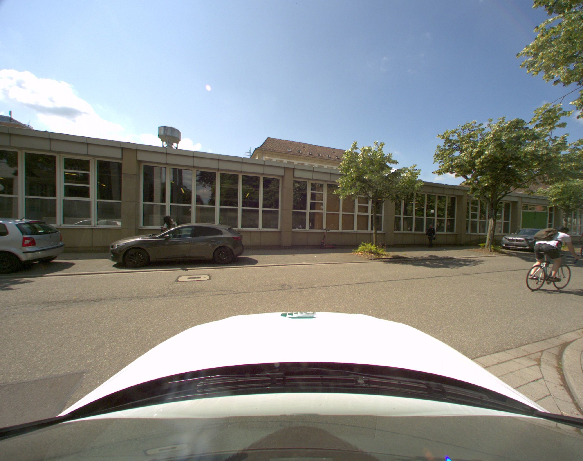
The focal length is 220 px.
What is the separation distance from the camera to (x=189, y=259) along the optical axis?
7656 mm

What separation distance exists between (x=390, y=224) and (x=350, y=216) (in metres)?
3.05

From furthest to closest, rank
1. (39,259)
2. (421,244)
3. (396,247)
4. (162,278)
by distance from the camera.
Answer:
(421,244) > (396,247) > (39,259) > (162,278)

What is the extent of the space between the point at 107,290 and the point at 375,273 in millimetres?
7194

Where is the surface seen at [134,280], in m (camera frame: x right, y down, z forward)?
(-4.25, 1.35, 5.76)

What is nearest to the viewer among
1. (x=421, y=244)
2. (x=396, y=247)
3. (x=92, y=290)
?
(x=92, y=290)

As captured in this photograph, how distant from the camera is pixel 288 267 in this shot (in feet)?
26.4

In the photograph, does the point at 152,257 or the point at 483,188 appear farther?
the point at 483,188

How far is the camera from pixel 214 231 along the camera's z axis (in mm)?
8035

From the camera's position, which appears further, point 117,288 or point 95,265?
point 95,265

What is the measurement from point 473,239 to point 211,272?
21.6 meters

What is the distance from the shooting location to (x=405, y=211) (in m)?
18.8

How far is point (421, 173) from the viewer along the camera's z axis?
459 inches

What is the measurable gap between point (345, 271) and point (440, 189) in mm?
13874

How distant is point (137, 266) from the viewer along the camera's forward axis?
7067 millimetres

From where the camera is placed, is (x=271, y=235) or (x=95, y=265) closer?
(x=95, y=265)

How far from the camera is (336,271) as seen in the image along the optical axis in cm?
757

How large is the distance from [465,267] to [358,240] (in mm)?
6607

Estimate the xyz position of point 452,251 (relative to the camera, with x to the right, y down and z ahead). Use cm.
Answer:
(1017, 143, 1413)

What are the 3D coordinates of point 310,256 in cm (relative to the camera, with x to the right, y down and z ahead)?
(73, 130, 1038)

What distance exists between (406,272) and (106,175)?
47.2 feet

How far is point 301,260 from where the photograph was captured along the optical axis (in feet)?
30.6

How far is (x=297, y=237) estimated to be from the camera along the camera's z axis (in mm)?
13248
